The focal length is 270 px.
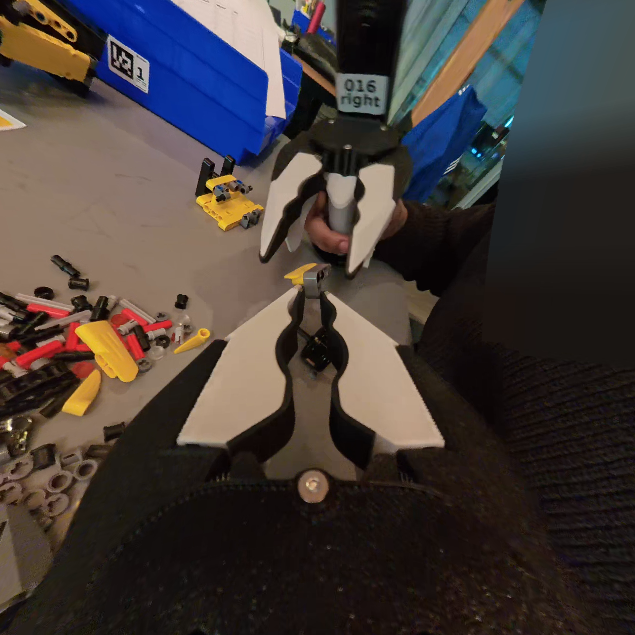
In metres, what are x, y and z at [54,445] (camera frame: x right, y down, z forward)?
(-0.110, 0.053, 0.112)

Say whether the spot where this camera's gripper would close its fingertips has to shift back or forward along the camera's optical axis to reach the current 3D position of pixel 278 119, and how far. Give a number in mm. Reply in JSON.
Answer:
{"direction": "forward", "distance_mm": 214}

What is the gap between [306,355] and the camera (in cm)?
20.2

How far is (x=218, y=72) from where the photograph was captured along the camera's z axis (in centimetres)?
26.9

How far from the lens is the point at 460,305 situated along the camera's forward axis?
256 mm

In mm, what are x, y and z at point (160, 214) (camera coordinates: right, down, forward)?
(-132, -87, 224)

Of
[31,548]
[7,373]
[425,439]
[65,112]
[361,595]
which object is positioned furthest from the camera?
[65,112]

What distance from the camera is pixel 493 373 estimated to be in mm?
192

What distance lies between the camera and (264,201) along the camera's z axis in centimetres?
32.2

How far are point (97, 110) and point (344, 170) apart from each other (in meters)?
0.254

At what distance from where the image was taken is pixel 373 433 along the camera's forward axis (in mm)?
66

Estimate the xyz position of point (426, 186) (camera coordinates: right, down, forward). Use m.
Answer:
(0.736, -0.888, 1.804)

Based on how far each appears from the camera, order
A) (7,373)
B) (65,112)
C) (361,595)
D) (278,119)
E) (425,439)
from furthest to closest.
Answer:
(278,119)
(65,112)
(7,373)
(425,439)
(361,595)

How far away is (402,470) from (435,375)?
1.29 inches

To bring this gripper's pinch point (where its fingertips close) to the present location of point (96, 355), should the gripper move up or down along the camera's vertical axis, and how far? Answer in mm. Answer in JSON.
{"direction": "down", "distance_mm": 34}

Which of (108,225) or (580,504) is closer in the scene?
(580,504)

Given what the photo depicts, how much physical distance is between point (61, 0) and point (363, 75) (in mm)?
258

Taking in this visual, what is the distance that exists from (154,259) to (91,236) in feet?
0.125

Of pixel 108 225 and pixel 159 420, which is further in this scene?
pixel 108 225

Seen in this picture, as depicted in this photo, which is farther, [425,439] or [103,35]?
[103,35]

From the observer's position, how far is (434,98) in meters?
2.015

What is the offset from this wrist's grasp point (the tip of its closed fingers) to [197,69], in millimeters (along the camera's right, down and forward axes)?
(-122, -237, 118)

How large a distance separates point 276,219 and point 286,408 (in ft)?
0.425

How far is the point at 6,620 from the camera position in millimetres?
83

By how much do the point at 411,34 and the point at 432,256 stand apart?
5687 millimetres

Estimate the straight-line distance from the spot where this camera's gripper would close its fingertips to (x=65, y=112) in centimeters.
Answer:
29.0

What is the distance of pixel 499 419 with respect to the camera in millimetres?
177
